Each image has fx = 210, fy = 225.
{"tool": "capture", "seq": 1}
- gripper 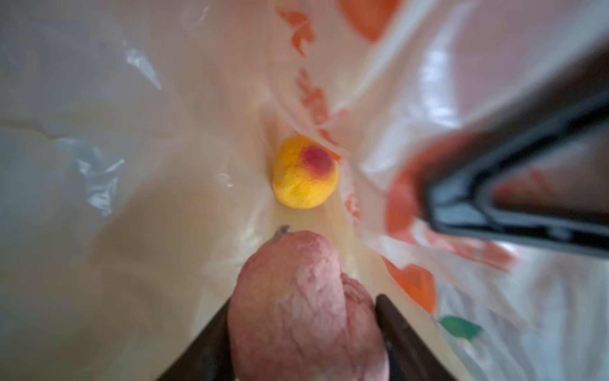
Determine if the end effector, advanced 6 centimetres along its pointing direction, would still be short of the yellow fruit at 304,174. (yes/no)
Yes

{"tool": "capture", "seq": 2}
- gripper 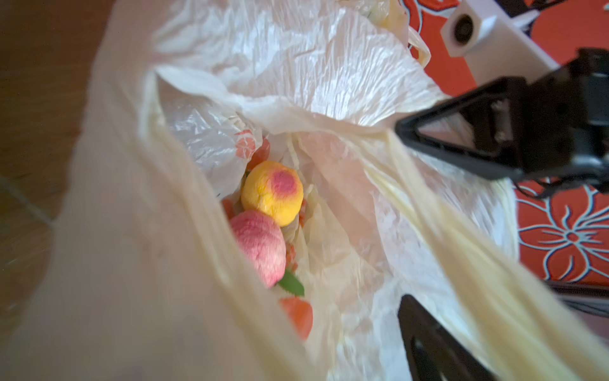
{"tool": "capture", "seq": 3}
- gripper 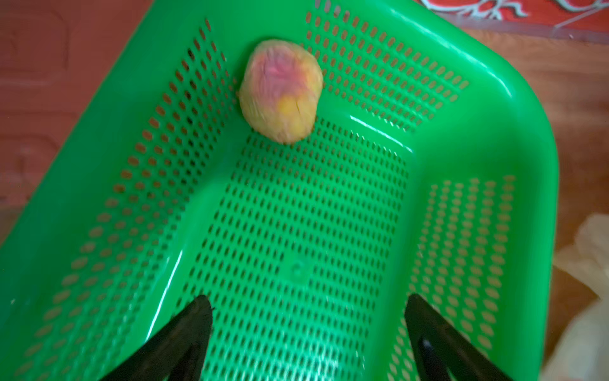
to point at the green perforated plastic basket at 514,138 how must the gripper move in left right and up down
15.3 centimetres right, 4.5 centimetres up

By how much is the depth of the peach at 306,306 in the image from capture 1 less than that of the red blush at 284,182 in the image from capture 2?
14.7 centimetres

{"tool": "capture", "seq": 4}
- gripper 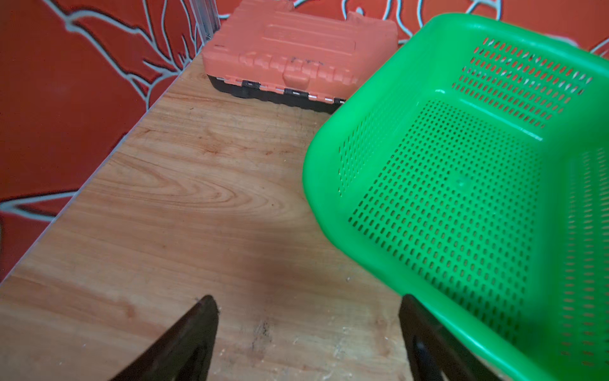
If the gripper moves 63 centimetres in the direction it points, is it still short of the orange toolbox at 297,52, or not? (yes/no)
No

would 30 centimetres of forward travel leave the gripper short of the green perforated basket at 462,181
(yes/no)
No

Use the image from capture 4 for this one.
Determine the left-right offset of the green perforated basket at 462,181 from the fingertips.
18.3 centimetres right

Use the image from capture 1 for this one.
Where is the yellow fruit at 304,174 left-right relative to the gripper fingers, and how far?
0.3 centimetres left

